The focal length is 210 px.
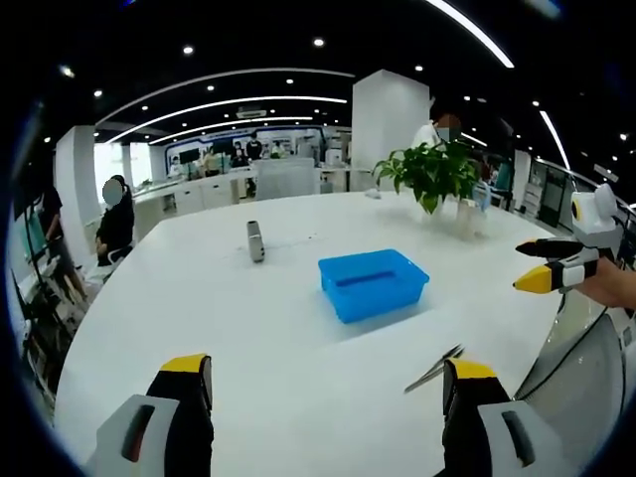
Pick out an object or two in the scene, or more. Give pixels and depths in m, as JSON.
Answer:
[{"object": "leafy green potted plant", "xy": [429, 174], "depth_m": 0.577}, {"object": "white square column", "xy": [390, 123], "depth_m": 2.580}]

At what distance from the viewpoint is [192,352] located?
242 mm

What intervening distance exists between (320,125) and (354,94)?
1922 millimetres

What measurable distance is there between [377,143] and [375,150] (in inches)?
5.00

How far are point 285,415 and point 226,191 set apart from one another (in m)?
2.624

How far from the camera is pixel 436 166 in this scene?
57.2 centimetres

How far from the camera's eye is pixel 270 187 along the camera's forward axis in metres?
1.521

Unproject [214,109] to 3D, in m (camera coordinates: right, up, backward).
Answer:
(-2.779, 3.556, -3.575)

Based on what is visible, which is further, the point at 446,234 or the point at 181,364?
the point at 446,234

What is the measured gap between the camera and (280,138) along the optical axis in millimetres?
4569

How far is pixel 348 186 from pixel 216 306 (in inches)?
143.99

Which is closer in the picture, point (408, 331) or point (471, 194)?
point (408, 331)

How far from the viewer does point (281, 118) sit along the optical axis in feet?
14.526

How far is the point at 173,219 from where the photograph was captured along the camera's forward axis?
820 millimetres

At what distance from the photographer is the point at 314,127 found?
465.6 cm

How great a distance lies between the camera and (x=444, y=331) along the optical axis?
0.288 meters

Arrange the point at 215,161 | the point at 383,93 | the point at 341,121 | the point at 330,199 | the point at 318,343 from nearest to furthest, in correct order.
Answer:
the point at 318,343
the point at 330,199
the point at 383,93
the point at 215,161
the point at 341,121

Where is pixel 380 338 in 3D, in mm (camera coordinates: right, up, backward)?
(75, -121, -287)
